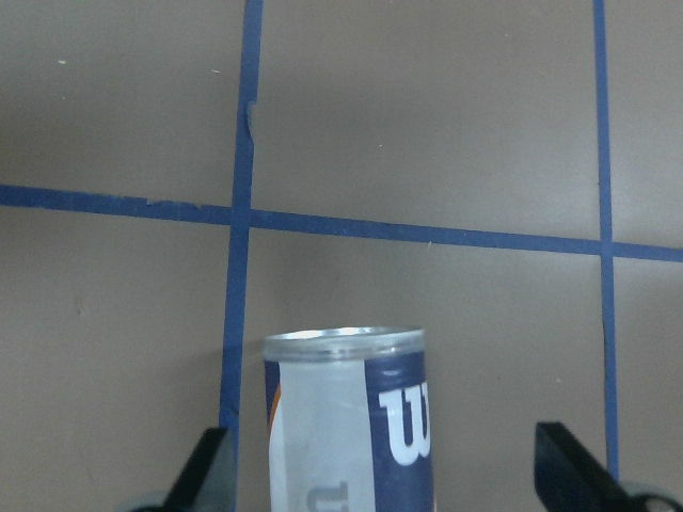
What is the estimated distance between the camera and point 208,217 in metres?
0.257

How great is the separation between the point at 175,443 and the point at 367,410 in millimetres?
106

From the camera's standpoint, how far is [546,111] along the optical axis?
32.6cm

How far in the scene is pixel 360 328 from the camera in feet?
0.897

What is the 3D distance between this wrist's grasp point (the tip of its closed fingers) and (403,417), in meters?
0.043

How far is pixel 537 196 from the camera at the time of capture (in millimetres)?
317

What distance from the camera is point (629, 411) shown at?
1.051 feet

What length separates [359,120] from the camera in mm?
287

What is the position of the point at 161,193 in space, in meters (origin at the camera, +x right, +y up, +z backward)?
(-0.092, 0.033, -0.251)

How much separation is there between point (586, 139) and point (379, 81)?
0.150 m

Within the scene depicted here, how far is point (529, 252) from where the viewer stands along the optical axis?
1.020 feet

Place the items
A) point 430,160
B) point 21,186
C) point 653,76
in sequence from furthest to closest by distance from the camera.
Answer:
point 653,76
point 430,160
point 21,186

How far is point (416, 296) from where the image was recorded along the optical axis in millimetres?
286

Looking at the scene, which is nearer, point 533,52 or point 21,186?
point 21,186

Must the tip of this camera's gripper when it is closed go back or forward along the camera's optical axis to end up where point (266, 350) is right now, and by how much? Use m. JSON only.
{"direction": "forward", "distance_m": 0.081}

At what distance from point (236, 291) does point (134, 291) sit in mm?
49

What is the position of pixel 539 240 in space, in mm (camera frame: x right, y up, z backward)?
(124, 11, -314)

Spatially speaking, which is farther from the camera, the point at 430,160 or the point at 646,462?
the point at 646,462

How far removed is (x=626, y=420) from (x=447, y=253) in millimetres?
165

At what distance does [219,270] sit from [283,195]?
53 mm

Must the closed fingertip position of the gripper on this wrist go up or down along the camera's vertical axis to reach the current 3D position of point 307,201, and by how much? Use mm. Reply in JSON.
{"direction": "up", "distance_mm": 89}

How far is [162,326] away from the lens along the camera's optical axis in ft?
0.804

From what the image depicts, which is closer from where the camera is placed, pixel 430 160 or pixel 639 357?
pixel 430 160

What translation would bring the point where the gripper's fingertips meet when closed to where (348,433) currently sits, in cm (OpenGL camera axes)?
(-1.0, -1.1, -3.5)

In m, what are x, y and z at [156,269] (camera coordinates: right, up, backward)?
(-0.093, -0.006, -0.247)

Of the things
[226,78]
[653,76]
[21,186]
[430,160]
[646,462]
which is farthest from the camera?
[653,76]

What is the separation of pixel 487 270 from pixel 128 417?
212 millimetres
